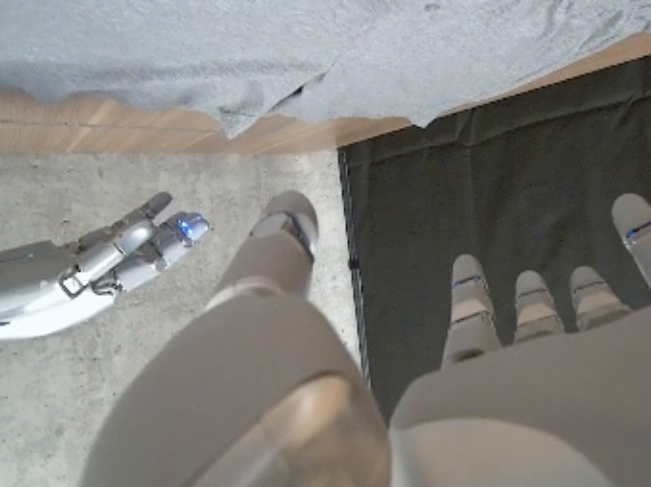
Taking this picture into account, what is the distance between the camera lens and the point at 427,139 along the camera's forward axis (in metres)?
0.809

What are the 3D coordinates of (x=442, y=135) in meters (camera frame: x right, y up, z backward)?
(0.224, 0.189, -0.777)

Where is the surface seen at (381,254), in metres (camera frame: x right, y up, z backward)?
(0.133, -0.022, -0.965)

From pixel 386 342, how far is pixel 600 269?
525 mm

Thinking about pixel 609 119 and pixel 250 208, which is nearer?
pixel 609 119

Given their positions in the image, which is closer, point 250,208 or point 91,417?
point 91,417

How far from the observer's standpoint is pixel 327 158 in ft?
3.650

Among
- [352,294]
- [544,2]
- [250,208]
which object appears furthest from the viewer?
[352,294]

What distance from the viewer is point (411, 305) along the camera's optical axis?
89.6cm

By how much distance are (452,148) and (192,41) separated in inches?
20.21

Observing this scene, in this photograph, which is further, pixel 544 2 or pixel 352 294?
pixel 352 294

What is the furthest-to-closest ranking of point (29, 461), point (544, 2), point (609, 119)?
point (29, 461), point (609, 119), point (544, 2)

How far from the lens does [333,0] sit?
30.6cm

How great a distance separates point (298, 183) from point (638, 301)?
776mm

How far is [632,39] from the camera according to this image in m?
0.421

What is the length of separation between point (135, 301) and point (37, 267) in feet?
1.752

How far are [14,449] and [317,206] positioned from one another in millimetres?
691

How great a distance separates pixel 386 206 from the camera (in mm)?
928

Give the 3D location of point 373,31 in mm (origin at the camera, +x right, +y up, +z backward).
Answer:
(43, 165, -358)

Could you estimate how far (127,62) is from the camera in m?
0.417

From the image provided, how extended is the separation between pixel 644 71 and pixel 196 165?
827 mm

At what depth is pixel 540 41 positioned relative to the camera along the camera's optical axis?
0.384 meters

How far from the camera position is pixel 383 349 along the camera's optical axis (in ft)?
3.273
